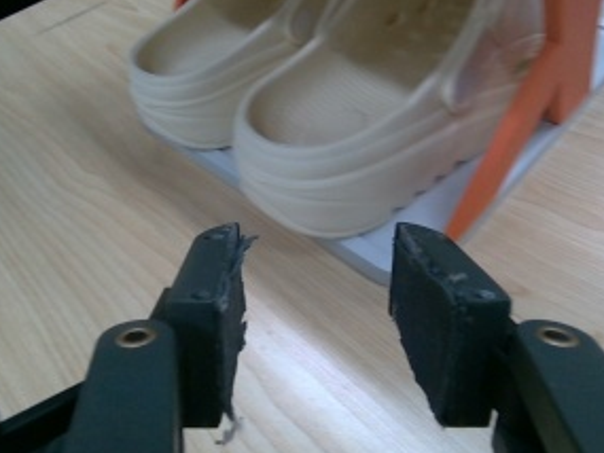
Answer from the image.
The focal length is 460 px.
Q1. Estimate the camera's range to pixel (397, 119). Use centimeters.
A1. about 20.0cm

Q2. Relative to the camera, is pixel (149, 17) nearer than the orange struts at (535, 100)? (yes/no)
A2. no

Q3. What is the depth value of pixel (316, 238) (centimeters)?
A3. about 24.0cm

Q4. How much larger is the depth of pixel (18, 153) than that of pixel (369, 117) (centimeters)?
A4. about 8.5cm

